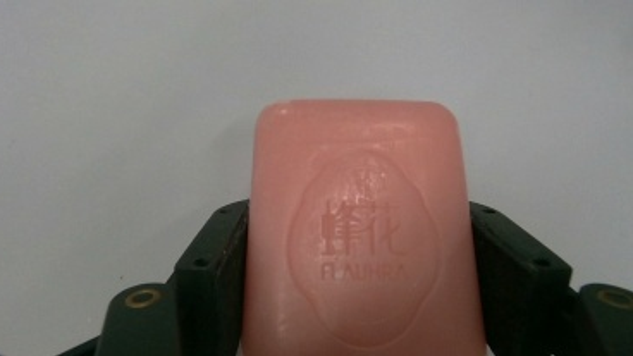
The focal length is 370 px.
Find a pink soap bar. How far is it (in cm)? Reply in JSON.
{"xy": [365, 337], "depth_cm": 7.0}
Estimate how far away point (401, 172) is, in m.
0.078
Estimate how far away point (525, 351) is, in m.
0.070
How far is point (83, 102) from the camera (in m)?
0.123
